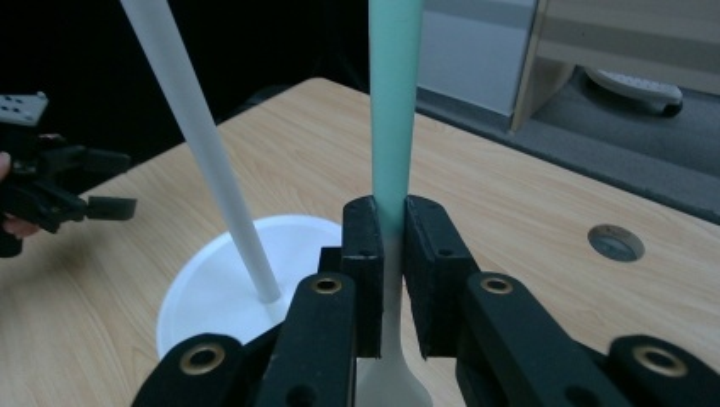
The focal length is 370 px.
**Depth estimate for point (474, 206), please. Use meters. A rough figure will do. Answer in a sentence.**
It's about 0.4 m away.

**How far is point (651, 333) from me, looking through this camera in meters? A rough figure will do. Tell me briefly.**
About 0.3 m from the camera.

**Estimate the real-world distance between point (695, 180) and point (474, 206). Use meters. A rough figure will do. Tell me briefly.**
1.3 m

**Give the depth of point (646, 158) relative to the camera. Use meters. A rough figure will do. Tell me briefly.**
Depth: 1.4 m.

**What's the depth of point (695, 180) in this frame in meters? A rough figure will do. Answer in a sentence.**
I'd estimate 1.3 m.

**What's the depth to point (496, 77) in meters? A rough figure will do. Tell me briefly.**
Around 1.4 m.

